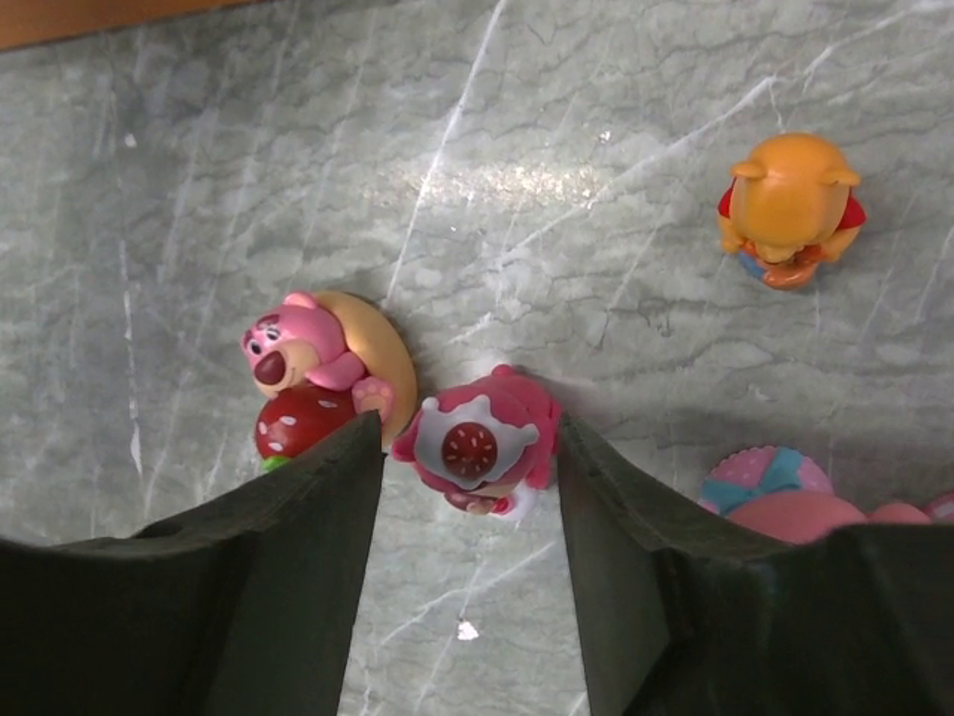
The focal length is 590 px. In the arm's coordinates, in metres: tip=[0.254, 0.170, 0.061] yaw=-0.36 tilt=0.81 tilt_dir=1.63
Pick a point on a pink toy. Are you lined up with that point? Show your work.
Pink toy: pixel (479, 440)
Where the gripper would land if it went straight down: (467, 427)
Offset right in the image ≈ 0.007 m
Offset up in the image ≈ -0.001 m
Image right, in the arm's axes = (cos(yaw), sin(yaw)) = (cos(-0.36), sin(-0.36)) = (0.936, -0.352)
Image up, in the arm's axes = (-sin(yaw), cos(yaw)) = (0.352, 0.936)
Move = offset right * image right + offset up * image up = 0.007 * (0.936, -0.352) + (-0.001) * (0.352, 0.936) = (0.006, -0.003) m
New position = tip + move = (0.254, 0.170) + (0.006, -0.003) = (0.260, 0.167) m
Length of the move = sqrt(0.006^2 + (-0.003)^2) = 0.007 m
Lined up (within 0.02 m)? 0.007 < 0.02, so yes
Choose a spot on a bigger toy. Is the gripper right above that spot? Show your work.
Bigger toy: pixel (790, 212)
Where the gripper would land if it went straight down: (467, 427)
Offset right in the image ≈ 0.071 m
Offset up in the image ≈ 0.051 m
Image right, in the arm's axes = (cos(yaw), sin(yaw)) = (cos(-0.36), sin(-0.36)) = (0.936, -0.352)
Image up, in the arm's axes = (-sin(yaw), cos(yaw)) = (0.352, 0.936)
Move = offset right * image right + offset up * image up = 0.071 * (0.936, -0.352) + 0.051 * (0.352, 0.936) = (0.084, 0.023) m
New position = tip + move = (0.254, 0.170) + (0.084, 0.023) = (0.338, 0.193) m
Length of the move = sqrt(0.084^2 + 0.023^2) = 0.087 m
Lined up (within 0.02 m)? 0.087 >= 0.02, so no
